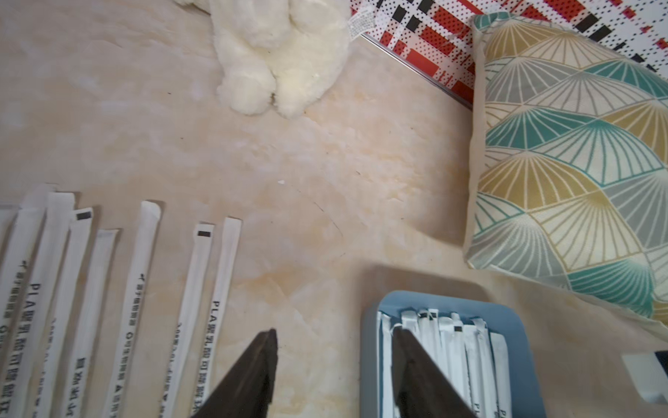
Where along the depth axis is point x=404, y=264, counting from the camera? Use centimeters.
29.3 centimeters
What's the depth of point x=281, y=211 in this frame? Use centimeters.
25.7 centimeters
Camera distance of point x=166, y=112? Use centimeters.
24.5 centimeters
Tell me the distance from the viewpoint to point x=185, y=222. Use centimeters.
21.8 centimeters
